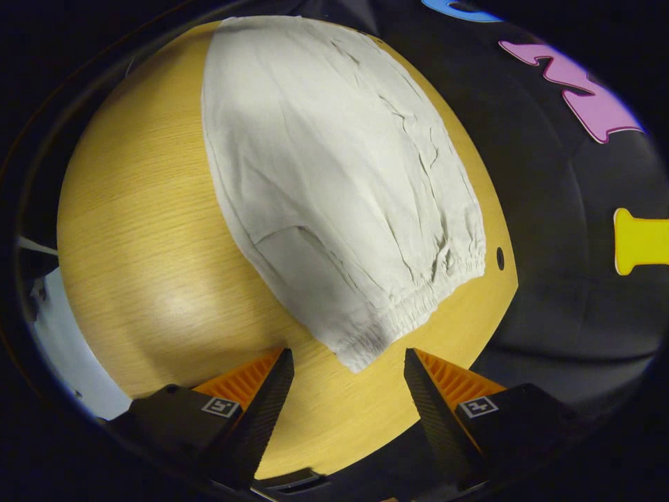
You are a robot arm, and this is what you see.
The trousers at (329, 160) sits 6.8 in from the camera.
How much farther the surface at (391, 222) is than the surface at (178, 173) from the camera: 2.9 in.
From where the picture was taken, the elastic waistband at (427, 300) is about 7.8 in away.
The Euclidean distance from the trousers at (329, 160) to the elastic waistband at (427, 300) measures 6.7 in.
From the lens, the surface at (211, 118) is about 5.1 in away.
